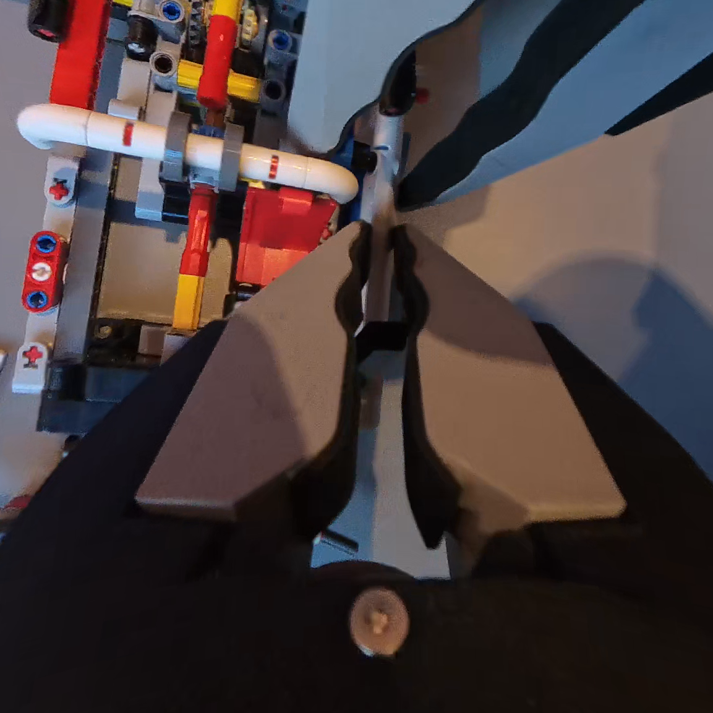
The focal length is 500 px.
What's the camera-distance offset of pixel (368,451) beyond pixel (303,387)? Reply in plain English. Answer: Pixel (368,451) is farther by 0.117 metres.
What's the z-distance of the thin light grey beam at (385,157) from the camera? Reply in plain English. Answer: I'd say 0.135 metres.
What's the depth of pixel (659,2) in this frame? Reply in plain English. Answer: It's about 0.078 metres away.
